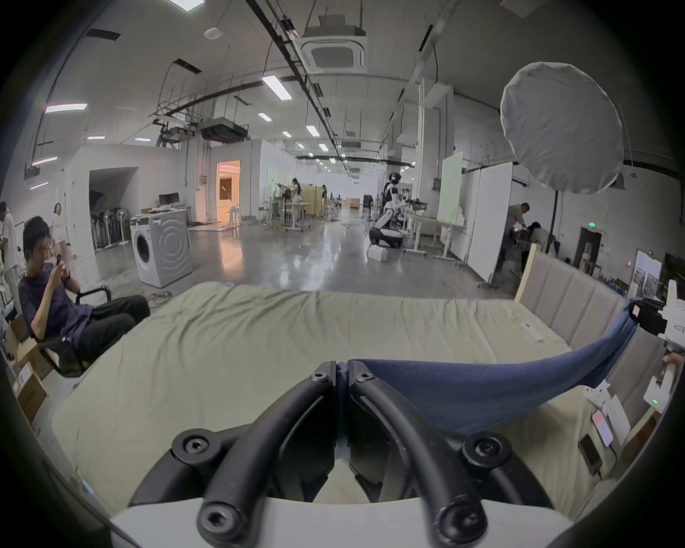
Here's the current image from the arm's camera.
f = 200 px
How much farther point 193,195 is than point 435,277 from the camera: 259 cm.
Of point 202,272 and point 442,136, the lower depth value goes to point 202,272.
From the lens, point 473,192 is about 297 cm away.
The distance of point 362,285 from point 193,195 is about 665 cm.
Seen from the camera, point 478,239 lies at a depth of 281 cm.
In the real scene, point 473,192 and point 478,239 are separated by 94 cm, point to point.
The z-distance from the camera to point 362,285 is 234 cm.
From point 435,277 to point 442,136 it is 480 cm.
